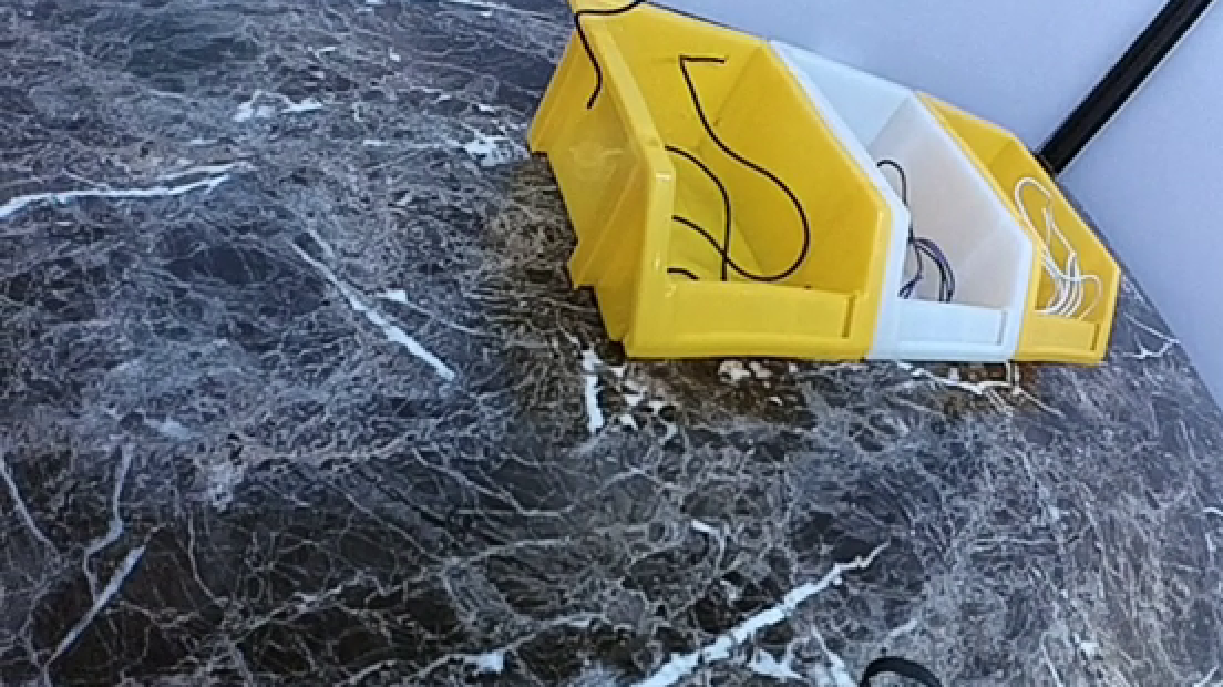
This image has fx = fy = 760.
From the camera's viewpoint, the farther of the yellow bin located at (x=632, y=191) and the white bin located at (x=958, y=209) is the white bin.
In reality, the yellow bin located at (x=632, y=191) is 0.14 m wide.
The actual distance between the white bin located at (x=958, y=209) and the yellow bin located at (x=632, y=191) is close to 0.23 m.
